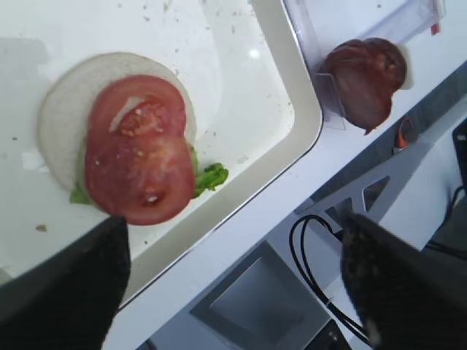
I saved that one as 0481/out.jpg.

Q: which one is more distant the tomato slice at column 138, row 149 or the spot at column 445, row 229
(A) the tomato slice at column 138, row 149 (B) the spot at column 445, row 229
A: (B)
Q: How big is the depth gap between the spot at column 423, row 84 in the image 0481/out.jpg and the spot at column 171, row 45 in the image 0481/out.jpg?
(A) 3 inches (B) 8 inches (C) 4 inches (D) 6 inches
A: (D)
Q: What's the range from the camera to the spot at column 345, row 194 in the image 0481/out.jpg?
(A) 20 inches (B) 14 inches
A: (A)
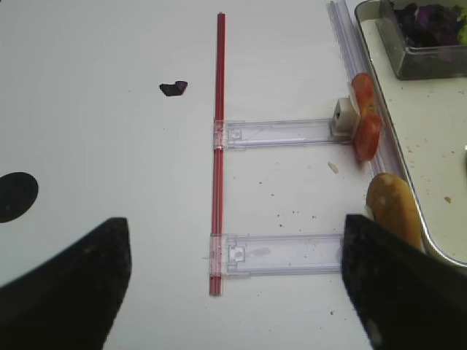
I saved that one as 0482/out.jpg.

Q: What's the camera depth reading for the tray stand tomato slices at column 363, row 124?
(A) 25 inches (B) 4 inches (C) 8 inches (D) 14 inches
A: (D)
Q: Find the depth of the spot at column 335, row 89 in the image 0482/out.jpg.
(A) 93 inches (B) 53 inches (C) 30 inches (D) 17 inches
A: (D)
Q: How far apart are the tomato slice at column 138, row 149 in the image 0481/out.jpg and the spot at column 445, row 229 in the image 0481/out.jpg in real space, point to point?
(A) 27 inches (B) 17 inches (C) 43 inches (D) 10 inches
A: (B)
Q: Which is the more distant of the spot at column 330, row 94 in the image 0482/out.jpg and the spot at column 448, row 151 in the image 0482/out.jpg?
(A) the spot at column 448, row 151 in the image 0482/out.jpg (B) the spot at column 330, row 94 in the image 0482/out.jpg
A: (B)
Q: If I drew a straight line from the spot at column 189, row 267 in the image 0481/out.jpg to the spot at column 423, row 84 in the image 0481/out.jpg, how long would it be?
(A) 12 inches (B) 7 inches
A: (A)
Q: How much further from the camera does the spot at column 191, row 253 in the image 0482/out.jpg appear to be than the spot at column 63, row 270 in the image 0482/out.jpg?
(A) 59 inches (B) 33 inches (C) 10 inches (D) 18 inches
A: (C)
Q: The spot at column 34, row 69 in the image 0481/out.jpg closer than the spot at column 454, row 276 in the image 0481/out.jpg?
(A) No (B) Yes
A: (A)
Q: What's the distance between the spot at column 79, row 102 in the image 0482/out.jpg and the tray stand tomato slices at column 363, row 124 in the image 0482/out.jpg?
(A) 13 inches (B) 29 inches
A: (A)
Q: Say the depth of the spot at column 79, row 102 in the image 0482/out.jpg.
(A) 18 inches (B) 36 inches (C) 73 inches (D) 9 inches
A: (A)
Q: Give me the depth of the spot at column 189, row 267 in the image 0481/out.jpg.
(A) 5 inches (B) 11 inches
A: (B)
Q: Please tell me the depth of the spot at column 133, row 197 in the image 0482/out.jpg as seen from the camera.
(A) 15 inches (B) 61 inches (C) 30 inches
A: (A)
